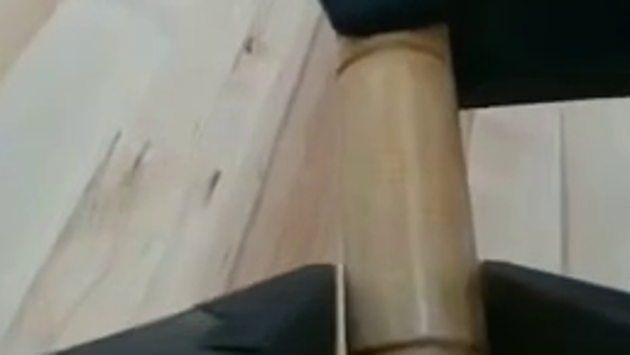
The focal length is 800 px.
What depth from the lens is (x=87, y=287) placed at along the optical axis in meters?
0.24

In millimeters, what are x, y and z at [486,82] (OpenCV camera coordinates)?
(29, -16, 131)

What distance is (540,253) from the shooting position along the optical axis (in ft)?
1.03

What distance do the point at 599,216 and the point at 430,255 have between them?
264mm

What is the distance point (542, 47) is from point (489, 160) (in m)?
0.21

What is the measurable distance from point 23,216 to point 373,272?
0.18 metres

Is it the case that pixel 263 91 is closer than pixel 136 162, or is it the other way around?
pixel 136 162

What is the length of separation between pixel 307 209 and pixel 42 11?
0.13m

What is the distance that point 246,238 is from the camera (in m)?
0.27

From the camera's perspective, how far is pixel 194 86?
30.9 centimetres

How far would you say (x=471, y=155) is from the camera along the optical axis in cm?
33.7

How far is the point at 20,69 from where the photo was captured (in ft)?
0.94

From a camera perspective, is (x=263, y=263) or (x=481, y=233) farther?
(x=481, y=233)

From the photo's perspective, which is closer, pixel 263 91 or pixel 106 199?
pixel 106 199

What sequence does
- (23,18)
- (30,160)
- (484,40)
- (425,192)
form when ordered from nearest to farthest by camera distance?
1. (425,192)
2. (484,40)
3. (30,160)
4. (23,18)

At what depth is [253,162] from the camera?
0.29 m

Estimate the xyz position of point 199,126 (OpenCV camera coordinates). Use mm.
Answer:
(-43, -19, 297)

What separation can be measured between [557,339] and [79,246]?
197mm

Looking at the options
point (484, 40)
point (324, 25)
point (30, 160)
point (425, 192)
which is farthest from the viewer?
point (324, 25)

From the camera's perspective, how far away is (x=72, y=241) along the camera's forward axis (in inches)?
9.88

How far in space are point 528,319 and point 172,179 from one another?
206mm

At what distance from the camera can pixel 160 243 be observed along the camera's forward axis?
0.856 ft

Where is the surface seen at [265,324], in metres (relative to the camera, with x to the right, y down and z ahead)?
(-0.004, 0.013, 0.074)
